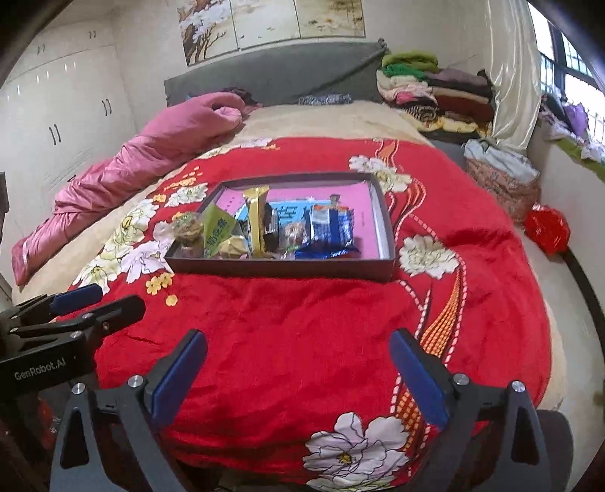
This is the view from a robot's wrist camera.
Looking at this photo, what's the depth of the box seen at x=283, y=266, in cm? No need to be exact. 26 cm.
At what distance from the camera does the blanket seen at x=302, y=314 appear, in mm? 238 mm.
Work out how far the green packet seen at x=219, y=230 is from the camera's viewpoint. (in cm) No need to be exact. 28 cm.
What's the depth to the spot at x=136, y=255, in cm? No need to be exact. 34 cm.
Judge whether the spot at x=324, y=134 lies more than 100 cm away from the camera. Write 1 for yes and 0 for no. 0
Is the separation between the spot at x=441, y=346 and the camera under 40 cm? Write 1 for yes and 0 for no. 1
